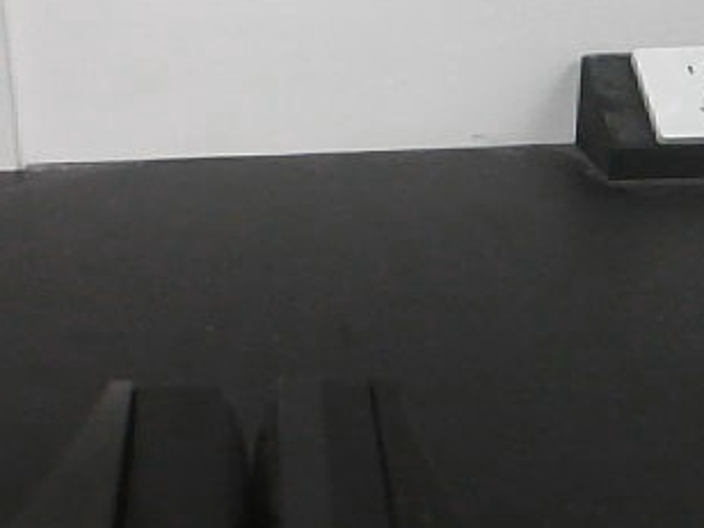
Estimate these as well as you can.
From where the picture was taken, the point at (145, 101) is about eight hundred three millimetres away.
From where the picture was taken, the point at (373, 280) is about six hundred eighteen millimetres away.
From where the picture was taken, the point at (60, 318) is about five hundred seventy-seven millimetres away.
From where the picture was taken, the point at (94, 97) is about seven hundred ninety-nine millimetres away.
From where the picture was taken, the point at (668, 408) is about four hundred ninety-seven millimetres away.
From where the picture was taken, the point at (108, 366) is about five hundred twenty-nine millimetres away.
